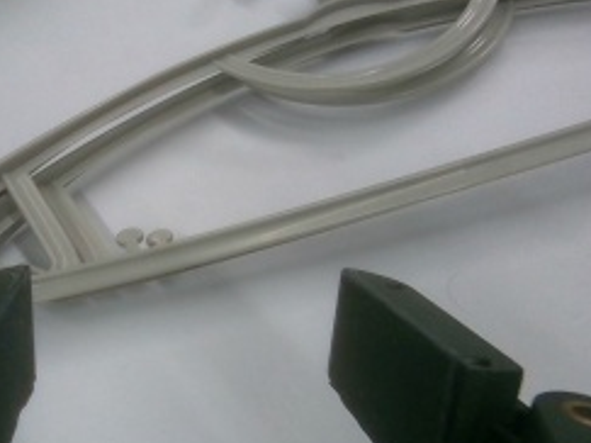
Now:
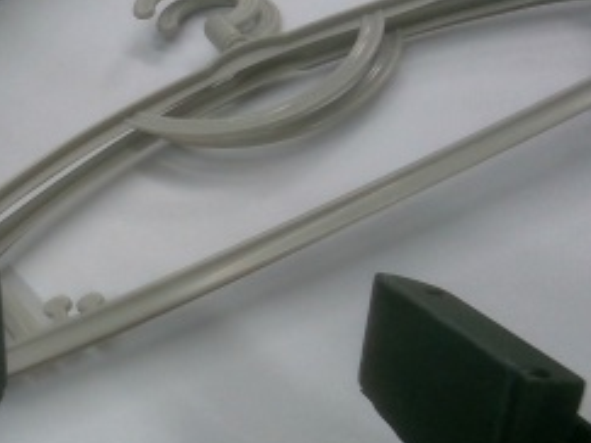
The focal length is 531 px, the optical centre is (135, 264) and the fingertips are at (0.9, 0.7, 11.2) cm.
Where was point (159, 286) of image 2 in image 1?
[218, 236]
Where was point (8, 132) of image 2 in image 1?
[89, 57]
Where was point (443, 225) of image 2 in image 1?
[515, 212]
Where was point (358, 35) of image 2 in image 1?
[469, 2]
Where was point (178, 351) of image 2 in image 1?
[234, 296]
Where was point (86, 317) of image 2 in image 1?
[155, 252]
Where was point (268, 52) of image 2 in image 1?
[369, 9]
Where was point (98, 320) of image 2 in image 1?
[163, 257]
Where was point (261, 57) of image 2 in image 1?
[360, 13]
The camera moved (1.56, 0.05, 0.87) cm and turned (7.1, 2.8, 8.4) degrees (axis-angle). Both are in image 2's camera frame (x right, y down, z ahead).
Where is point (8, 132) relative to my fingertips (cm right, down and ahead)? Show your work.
Same point in image 1: (89, 57)
Lens distortion: small
With the camera's turn undone = (89, 57) rotated by (-7.1, -2.8, -8.4) degrees = (41, 139)
Disparity in x = 41 - 8 = 33 px
Pixels from centre = 41 - 135 = -94 px
Depth = (focal length × move right - pixels from centre × move ahead) / disparity = (531 × 1.56 - (-94) × 0.87) / 33 = (828.36 - (-81.78)) / 33 = 910.14 / 33 = 27.6 cm
Right of the camera = (x - centre x) × depth / focal length = (8 - 135) × 27.6 / 531 = -6.6 cm
Down from the camera = (y - centre y) × depth / focal length = (132 - 264) × 27.6 / 531 = -6.9 cm
Offset = (right, down, depth) - fingertips = (-6.6, -6.9, 27.6) - (0.9, 0.7, 11.2) = (-7.5, -7.6, 16.4) cm
If I closed now, would that point be between the fingertips? no
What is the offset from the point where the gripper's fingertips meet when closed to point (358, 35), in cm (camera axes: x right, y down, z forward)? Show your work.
Same point in image 1: (469, 2)
Lens distortion: small
With the camera's turn undone = (469, 2) rotated by (-7.1, -2.8, -8.4) degrees = (384, 45)
Disparity in x = 384 - 358 = 26 px
Pixels from centre = 384 - 135 = 249 px
Depth = (focal length × move right - pixels from centre × move ahead) / disparity = (531 × 1.56 - 249 × 0.87) / 26 = (828.36 - 216.63) / 26 = 611.73 / 26 = 23.5 cm
Right of the camera ≈ 10.0 cm
Down from the camera ≈ -10.3 cm
Offset = (right, down, depth) - fingertips = (10.0, -10.3, 23.5) - (0.9, 0.7, 11.2) = (9.1, -11.0, 12.3) cm
If I closed now, would that point be between the fingertips? no
